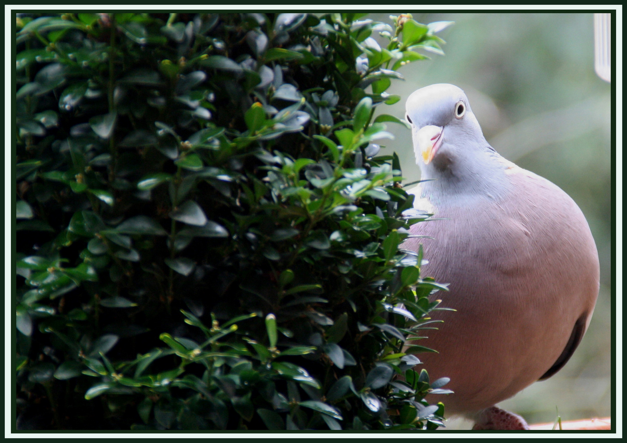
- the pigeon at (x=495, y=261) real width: 13cm
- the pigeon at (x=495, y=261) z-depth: 60cm
